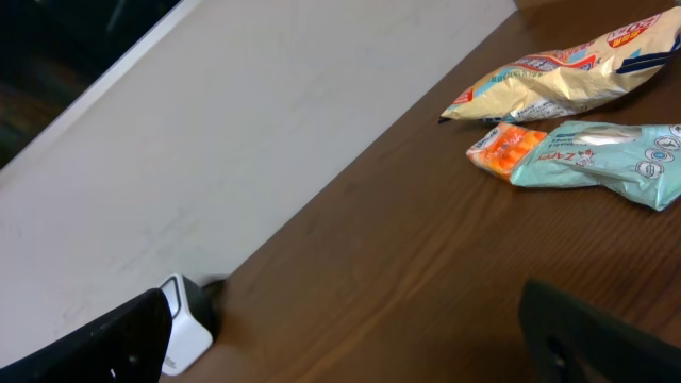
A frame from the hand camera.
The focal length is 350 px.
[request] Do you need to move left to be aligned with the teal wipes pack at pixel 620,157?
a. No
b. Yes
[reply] a
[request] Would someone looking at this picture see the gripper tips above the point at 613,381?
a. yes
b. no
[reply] a
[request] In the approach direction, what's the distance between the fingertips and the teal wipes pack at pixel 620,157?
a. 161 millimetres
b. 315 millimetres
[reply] a
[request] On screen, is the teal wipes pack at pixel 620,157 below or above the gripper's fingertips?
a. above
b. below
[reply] a
